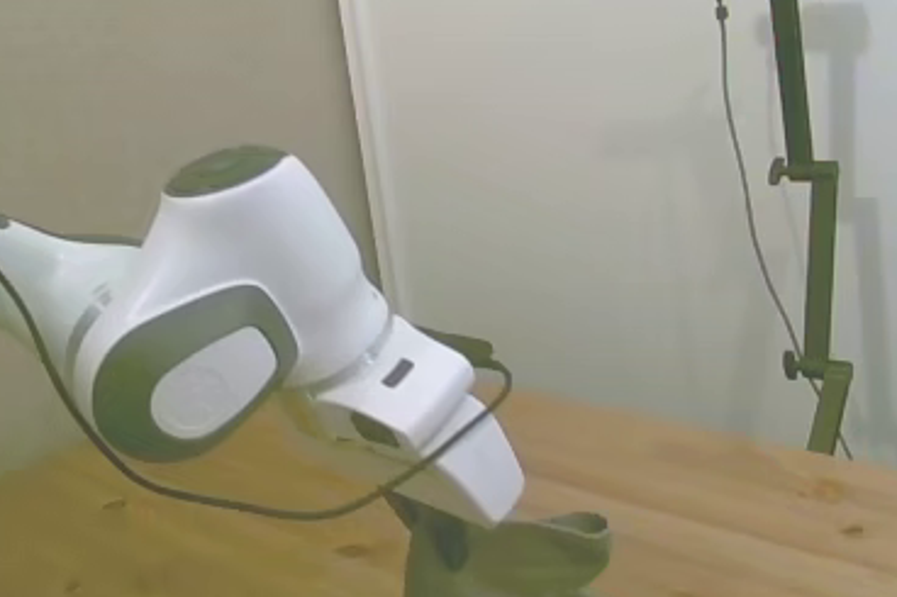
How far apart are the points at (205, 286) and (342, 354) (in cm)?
9.6
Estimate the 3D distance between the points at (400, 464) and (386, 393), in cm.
7.6
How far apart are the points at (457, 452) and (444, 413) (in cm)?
2.3
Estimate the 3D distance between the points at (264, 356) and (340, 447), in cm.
16.5
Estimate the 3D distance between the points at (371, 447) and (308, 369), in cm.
9.2
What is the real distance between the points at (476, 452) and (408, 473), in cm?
6.7
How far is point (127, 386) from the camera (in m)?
0.476
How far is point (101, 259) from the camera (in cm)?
56.7
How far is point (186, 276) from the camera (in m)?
0.497
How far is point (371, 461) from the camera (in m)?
0.632
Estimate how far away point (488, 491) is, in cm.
56.6
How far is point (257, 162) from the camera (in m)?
0.514
